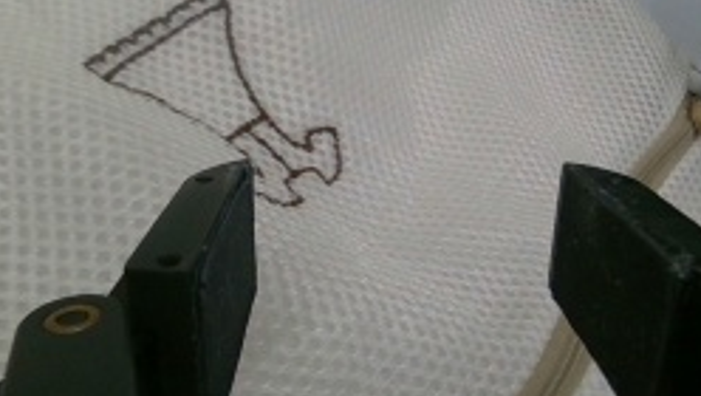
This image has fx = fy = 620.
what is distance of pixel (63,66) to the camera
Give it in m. 0.163 metres
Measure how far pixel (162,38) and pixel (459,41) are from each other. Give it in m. 0.112 metres
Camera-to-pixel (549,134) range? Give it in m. 0.229 metres
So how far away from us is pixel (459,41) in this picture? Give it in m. 0.236 metres
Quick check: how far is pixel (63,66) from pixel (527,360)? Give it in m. 0.149 metres
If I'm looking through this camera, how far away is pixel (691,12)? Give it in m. 0.311 metres
